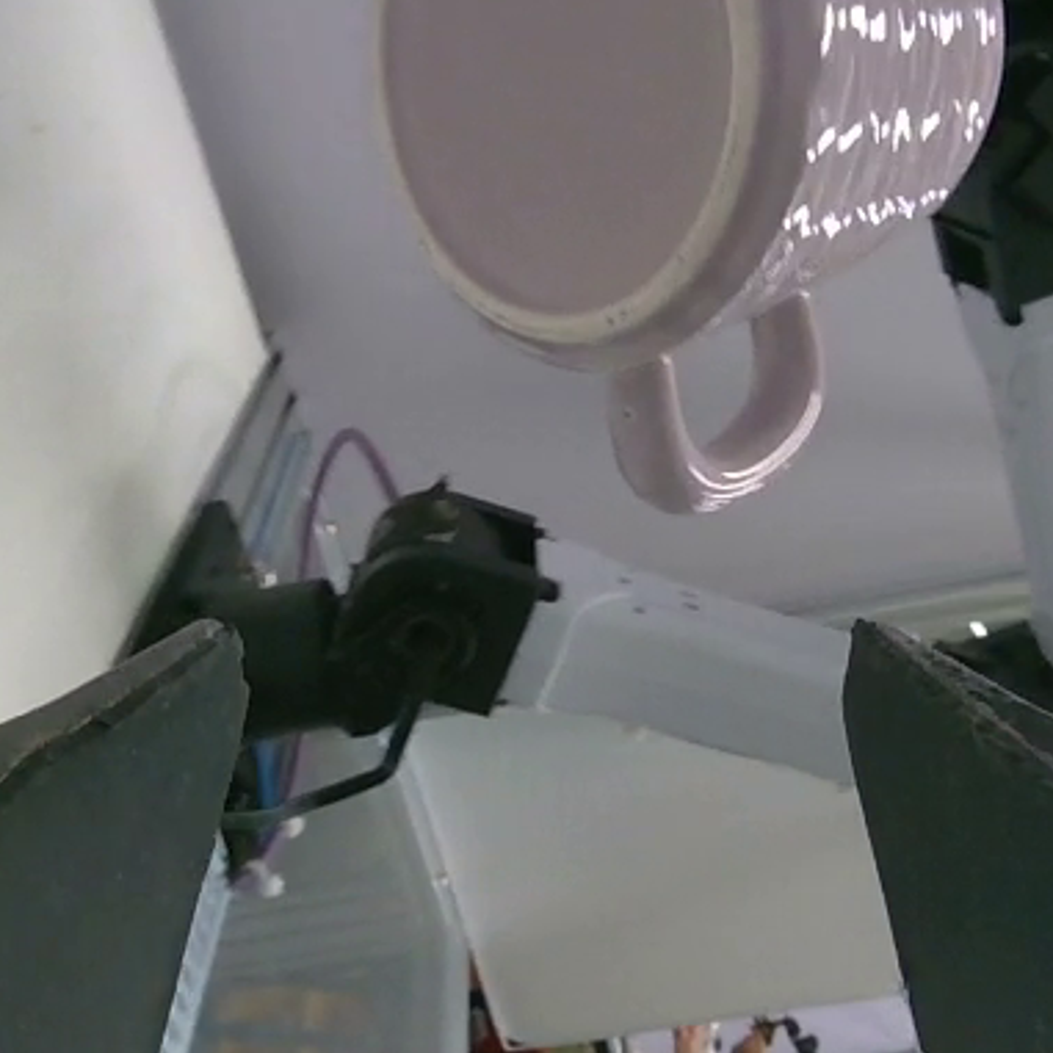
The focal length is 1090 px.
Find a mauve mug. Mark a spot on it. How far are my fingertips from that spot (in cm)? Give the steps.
Where the fingertips would meet: pixel (546, 637), depth ≈ 14.9 cm
Mauve mug: pixel (689, 64), depth ≈ 16.2 cm
Ahead = object depth - fingertip depth = 16.2 - 14.9 = 1.3 cm
Right of the fingertips ≈ 2.2 cm
Down from the fingertips ≈ -8.4 cm
Total distance = √(ahead² + right² + down²) = √(1.3² + 2.2² + (-8.4)²) = 8.8 cm
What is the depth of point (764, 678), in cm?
43.3
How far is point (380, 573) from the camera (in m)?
0.403
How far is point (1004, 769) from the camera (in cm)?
9.6
